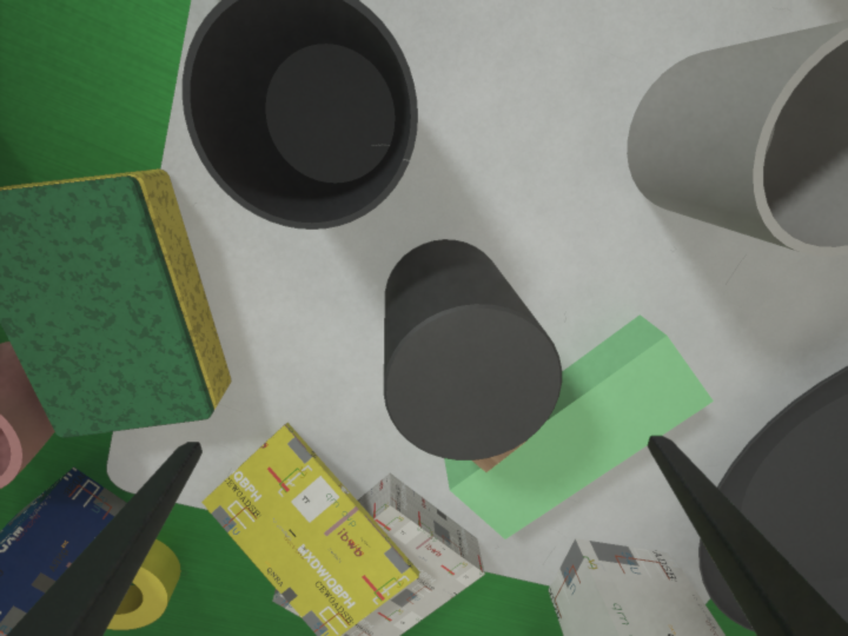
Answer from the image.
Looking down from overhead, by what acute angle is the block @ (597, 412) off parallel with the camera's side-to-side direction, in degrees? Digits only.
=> 41
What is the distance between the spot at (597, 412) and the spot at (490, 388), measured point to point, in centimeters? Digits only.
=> 10.8
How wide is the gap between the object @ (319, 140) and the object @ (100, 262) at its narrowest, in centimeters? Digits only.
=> 4.4
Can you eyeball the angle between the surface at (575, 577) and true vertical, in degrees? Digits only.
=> 0
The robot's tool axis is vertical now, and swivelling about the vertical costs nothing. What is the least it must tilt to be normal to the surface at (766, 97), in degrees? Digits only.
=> 90
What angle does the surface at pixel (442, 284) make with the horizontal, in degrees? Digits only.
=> 90
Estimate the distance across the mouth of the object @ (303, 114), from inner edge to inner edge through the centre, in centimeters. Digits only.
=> 5.8
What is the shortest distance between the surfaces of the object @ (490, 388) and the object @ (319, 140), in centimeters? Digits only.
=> 3.5
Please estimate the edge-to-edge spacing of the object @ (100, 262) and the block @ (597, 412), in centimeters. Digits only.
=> 12.4
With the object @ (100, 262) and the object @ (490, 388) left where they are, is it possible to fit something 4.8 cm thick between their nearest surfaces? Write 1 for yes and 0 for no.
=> 1
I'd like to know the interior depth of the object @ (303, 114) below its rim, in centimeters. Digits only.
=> 6.9
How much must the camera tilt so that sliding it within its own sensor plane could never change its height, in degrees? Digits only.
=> 23
